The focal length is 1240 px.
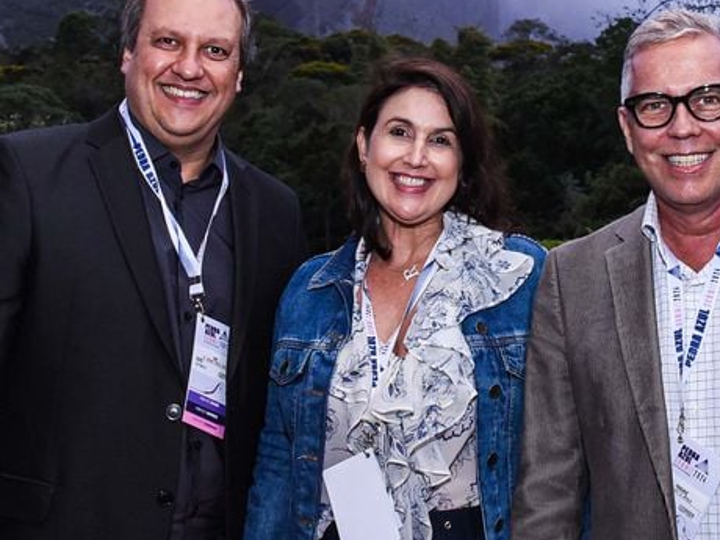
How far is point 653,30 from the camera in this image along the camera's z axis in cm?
199

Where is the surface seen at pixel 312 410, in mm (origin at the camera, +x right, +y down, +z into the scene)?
(-76, 237, 2192)

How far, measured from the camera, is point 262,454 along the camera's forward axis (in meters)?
2.29

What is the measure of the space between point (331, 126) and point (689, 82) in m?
16.7

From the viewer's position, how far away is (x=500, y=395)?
2.14m

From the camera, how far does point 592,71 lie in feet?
70.8

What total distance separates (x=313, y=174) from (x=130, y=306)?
50.7 feet

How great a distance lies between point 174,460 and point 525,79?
23.2 m

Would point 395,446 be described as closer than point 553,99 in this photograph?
Yes

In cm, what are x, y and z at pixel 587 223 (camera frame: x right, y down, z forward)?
(307, -62, 1659)

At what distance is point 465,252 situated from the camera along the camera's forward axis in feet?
7.39

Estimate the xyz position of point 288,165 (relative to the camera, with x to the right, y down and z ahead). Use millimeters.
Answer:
(-990, -1504, 17955)

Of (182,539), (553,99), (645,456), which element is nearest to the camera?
(645,456)

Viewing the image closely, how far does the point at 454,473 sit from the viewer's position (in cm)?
215

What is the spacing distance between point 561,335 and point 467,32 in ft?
118

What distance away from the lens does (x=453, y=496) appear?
2.15 m

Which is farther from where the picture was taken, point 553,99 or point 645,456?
point 553,99

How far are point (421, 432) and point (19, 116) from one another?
16.2 metres

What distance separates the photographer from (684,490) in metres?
1.94

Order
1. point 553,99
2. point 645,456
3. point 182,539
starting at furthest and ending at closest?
point 553,99 > point 182,539 > point 645,456

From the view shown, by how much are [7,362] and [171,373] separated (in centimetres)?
28

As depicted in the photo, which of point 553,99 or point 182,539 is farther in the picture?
point 553,99

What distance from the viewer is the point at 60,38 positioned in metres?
30.2
